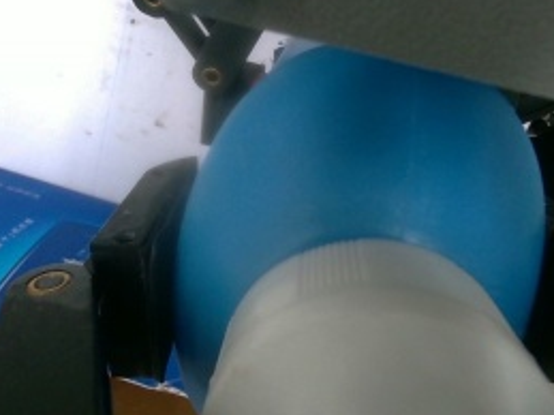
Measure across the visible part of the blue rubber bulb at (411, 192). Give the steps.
Real size ≈ 6.0 cm
Edge pixels: (181, 246), (535, 163)
Size in the image = √((535 - 181)² + (246 - 163)²) = 364 px
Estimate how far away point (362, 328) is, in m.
0.047
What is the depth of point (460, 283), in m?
0.057
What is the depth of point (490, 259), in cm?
6.7
